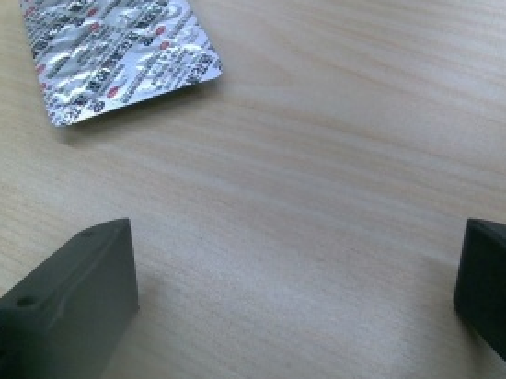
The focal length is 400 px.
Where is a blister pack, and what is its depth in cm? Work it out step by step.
Position in the image: (116, 50)
Edge pixels: (36, 62), (195, 17)
Apparent span = sqrt((195 - 36)**2 + (62 - 17)**2) = 165 px
Actual span ~ 5.7 cm
Depth = focal length * actual span / apparent span = 400 * 5.7 / 165 = 13.8 cm
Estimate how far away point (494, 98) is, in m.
0.139
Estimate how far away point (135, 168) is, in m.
0.125
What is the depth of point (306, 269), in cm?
10.9
